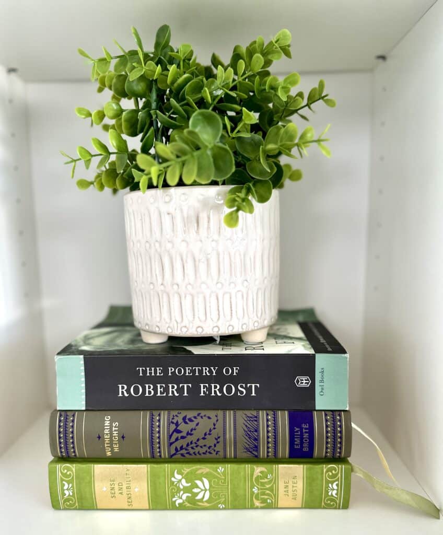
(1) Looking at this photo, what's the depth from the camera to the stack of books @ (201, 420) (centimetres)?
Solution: 45.6 centimetres from the camera.
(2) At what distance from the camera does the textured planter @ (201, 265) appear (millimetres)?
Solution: I'd estimate 448 millimetres.
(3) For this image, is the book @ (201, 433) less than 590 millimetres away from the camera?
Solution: Yes
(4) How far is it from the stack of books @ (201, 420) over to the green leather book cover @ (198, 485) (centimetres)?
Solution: Close to 4.6 centimetres.
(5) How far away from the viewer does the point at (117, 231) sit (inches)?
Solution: The camera is 24.7 inches from the point at (117, 231).
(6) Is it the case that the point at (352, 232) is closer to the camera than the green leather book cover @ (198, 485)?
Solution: No
